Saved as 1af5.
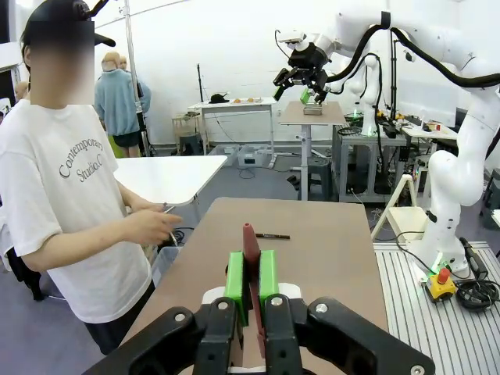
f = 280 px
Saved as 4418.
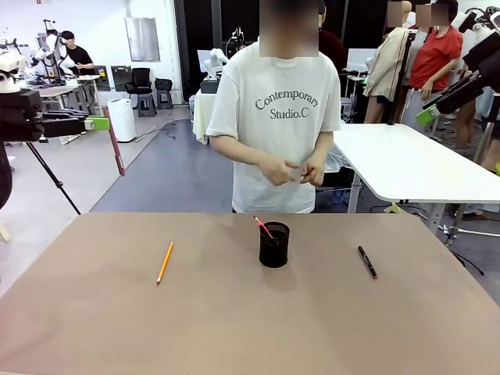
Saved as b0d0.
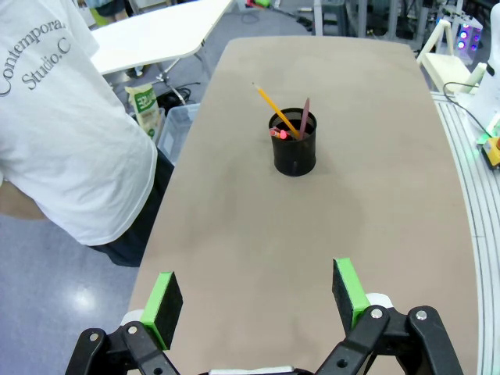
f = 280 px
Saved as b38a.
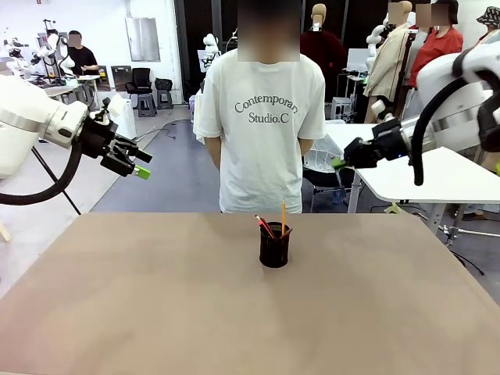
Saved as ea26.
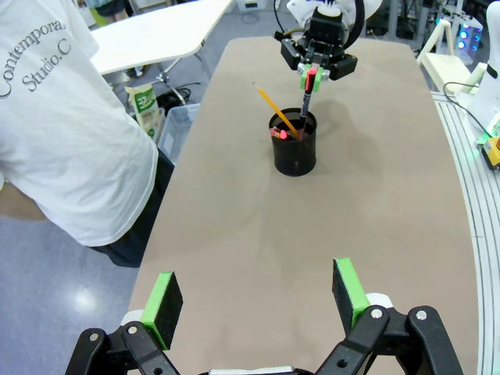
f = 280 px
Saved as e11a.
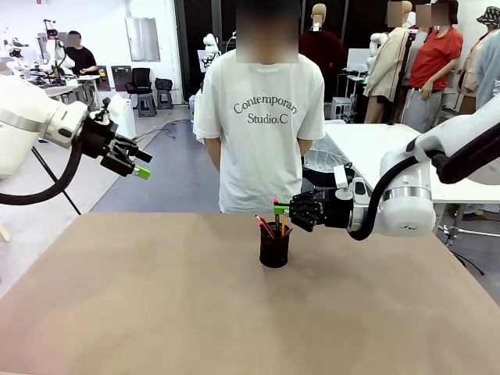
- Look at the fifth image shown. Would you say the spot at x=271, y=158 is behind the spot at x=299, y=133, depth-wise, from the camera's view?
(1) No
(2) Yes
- (2) Yes
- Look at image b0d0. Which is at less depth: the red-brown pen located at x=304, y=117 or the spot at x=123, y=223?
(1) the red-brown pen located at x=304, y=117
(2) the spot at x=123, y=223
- (1) the red-brown pen located at x=304, y=117
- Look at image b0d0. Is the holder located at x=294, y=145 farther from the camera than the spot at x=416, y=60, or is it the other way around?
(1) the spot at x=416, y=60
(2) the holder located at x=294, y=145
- (1) the spot at x=416, y=60
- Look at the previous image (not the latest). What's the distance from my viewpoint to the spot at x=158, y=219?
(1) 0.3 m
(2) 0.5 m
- (2) 0.5 m
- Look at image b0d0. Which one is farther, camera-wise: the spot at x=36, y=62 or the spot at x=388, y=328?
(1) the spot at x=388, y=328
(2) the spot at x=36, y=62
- (2) the spot at x=36, y=62
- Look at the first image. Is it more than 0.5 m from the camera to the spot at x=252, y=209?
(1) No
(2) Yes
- (2) Yes
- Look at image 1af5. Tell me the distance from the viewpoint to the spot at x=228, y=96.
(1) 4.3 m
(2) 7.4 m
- (1) 4.3 m
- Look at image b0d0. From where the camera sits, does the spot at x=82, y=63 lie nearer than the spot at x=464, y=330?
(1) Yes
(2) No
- (2) No
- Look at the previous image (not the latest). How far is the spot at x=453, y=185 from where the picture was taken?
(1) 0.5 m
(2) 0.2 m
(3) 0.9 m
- (1) 0.5 m
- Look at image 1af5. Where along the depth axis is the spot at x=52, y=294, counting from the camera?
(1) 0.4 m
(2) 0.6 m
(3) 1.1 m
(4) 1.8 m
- (4) 1.8 m
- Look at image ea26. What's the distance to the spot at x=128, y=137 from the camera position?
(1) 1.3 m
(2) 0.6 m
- (2) 0.6 m
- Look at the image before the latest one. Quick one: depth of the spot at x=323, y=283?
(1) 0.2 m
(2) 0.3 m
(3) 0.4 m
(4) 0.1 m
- (3) 0.4 m
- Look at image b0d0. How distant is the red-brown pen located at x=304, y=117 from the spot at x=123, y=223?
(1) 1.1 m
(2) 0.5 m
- (2) 0.5 m
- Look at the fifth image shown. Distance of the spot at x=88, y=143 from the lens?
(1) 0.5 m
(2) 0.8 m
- (1) 0.5 m
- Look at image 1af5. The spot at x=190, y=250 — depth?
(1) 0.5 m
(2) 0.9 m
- (2) 0.9 m
